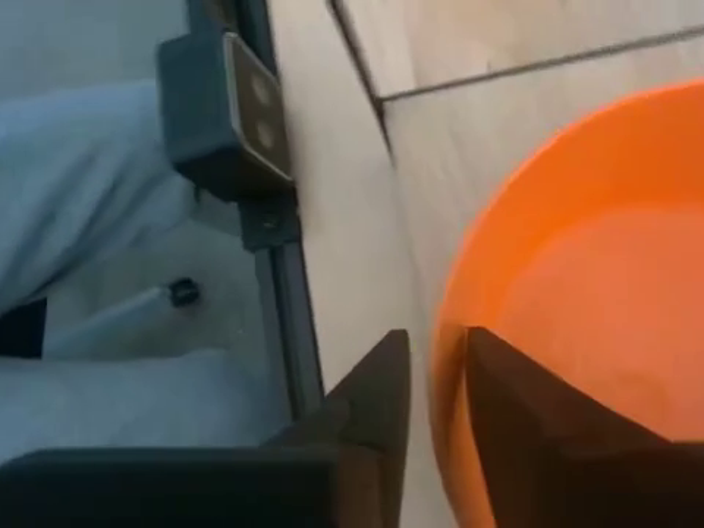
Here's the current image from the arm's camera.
how far apart the spot at pixel x=555, y=235 and the spot at pixel x=508, y=499
Give it in cm. A rough figure will do. Use a full sentence. -> The 3D distance between the spot at pixel x=555, y=235 and the spot at pixel x=508, y=499 comes to 7 centimetres.
From where this photo was taken, how far away is the spot at pixel x=324, y=200? Give it in cm. A rough figure will do. Use a full sentence. -> Looking through the camera, the spot at pixel x=324, y=200 is about 20 centimetres away.
Does the spot at pixel x=9, y=368 lie beyond 70 centimetres of the camera? Write 1 for yes and 0 for no. -> 0
Roughly how far is the spot at pixel x=9, y=368 from the spot at pixel x=324, y=200 in the actual scene? Give it in cm. A rough figure will do. Use a full sentence. -> The real-world distance between the spot at pixel x=9, y=368 and the spot at pixel x=324, y=200 is approximately 39 centimetres.
Can you tell me which is farther away, the spot at pixel x=663, y=429 or the spot at pixel x=319, y=506? Use a full sentence. -> Of the spot at pixel x=663, y=429 and the spot at pixel x=319, y=506, the more distant from the viewpoint is the spot at pixel x=663, y=429.
